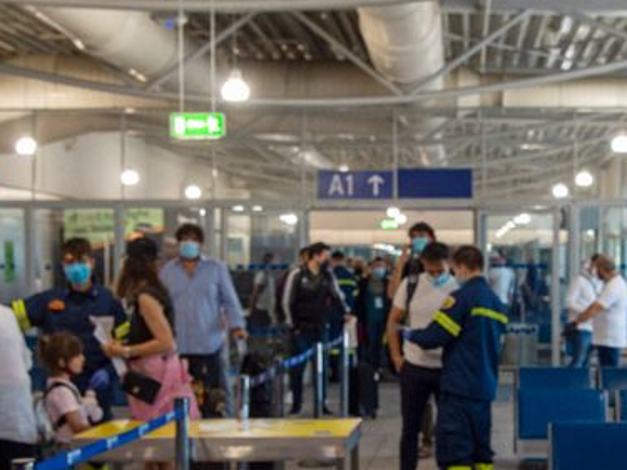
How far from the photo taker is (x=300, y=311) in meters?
12.2

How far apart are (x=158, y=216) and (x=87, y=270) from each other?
30.0ft

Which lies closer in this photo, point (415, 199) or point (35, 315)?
point (35, 315)

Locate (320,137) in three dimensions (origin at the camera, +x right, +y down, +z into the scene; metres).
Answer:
(0.12, -1.34, 17.61)

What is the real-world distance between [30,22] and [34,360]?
6.02 m

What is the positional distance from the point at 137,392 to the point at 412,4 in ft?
18.2

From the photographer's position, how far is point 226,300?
9.12m

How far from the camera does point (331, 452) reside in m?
5.90

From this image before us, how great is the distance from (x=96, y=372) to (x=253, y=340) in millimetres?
7172

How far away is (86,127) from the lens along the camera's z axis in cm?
1767

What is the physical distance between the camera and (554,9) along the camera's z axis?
14.3 metres

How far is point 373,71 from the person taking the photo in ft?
54.0

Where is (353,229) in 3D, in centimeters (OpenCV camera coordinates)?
(69, -8, 2115)

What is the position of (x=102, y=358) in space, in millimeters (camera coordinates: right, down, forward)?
(-1292, 776, 7918)

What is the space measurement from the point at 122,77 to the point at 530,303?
6590mm

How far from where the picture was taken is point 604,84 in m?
18.9

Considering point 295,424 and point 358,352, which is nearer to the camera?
point 295,424

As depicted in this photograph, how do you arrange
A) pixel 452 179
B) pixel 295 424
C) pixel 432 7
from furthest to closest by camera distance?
1. pixel 452 179
2. pixel 432 7
3. pixel 295 424

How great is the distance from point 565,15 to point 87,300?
942cm

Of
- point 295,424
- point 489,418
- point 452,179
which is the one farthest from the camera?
point 452,179

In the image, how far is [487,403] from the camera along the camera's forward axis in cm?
766

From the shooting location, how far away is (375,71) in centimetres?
1650

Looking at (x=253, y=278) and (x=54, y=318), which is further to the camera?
(x=253, y=278)
